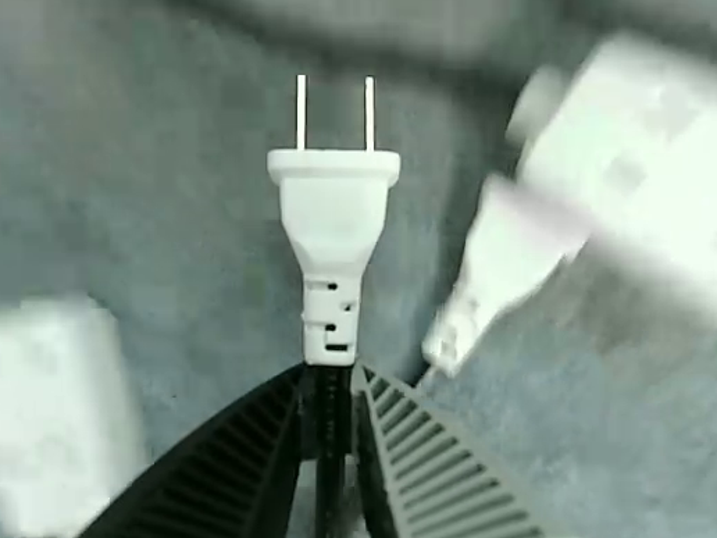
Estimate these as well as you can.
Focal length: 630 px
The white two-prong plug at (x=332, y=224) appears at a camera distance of 117 mm.
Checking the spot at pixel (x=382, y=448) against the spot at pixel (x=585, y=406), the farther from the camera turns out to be the spot at pixel (x=585, y=406).
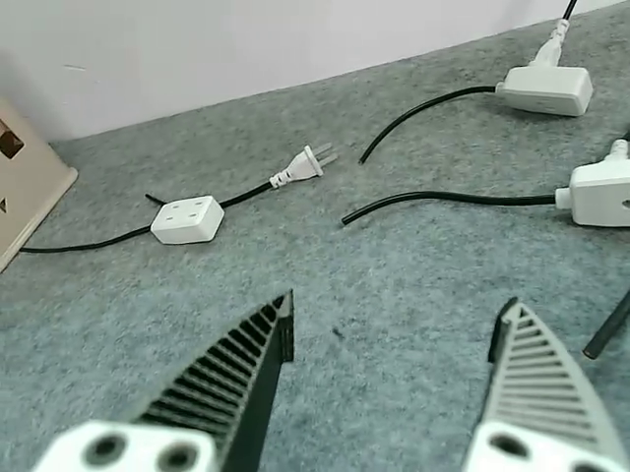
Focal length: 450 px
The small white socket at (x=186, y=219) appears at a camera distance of 293 mm.
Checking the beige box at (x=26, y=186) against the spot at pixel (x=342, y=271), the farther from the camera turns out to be the beige box at (x=26, y=186).
